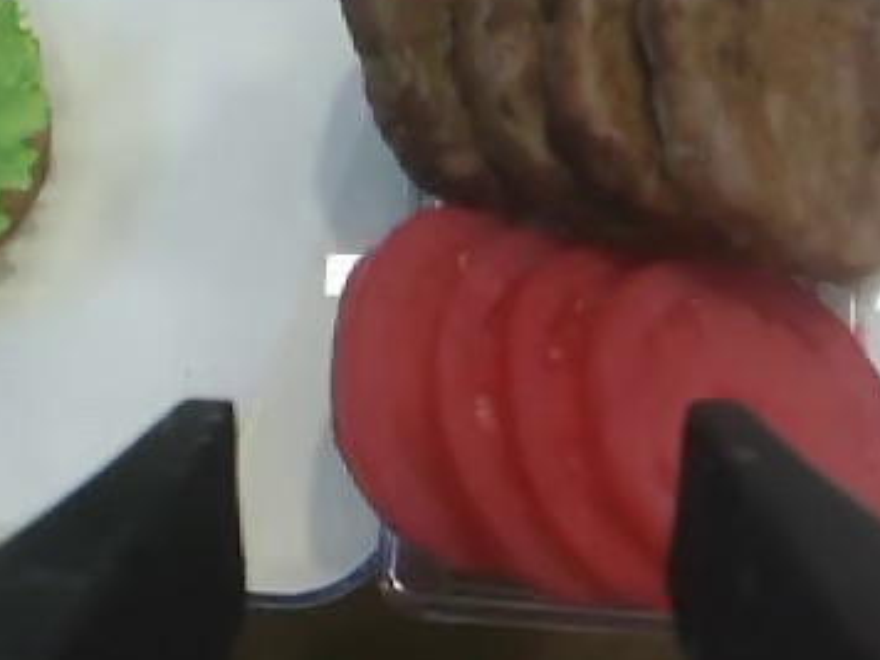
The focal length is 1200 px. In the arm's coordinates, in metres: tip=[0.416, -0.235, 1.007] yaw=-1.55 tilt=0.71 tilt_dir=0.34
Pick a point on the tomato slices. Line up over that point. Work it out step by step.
Tomato slices: pixel (616, 431)
Where the gripper would land: (624, 549)
Gap right in the picture ≈ 0.000 m
Gap up in the picture ≈ 0.024 m
Picture right, in the arm's axes = (cos(yaw), sin(yaw)) = (cos(-1.55), sin(-1.55)) = (0.021, -1.000)
Picture up, in the arm's axes = (-sin(yaw), cos(yaw)) = (1.000, 0.021)
Move = gap right · picture right + gap up · picture up = 0.000 · (0.021, -1.000) + 0.024 · (1.000, 0.021) = (0.024, 0.001) m
Target = tip + move = (0.416, -0.235) + (0.024, 0.001) = (0.440, -0.234) m
Length of the move = √(0.024² + 0.001²) = 0.024 m
Lined up before the move (within 0.02 m)? 0.024 ≥ 0.02, so no
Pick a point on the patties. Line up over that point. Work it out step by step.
Patties: pixel (663, 65)
Where the gripper would land: (624, 549)
Gap right in the picture ≈ 0.014 m
Gap up in the picture ≈ 0.100 m
Picture right, in the arm's axes = (cos(yaw), sin(yaw)) = (cos(-1.55), sin(-1.55)) = (0.021, -1.000)
Picture up, in the arm's axes = (-sin(yaw), cos(yaw)) = (1.000, 0.021)
Move = gap right · picture right + gap up · picture up = 0.014 · (0.021, -1.000) + 0.100 · (1.000, 0.021) = (0.100, -0.012) m
Target = tip + move = (0.416, -0.235) + (0.100, -0.012) = (0.516, -0.247) m
Length of the move = √(0.100² + (-0.012)²) = 0.101 m
Lined up before the move (within 0.02 m)? 0.101 ≥ 0.02, so no
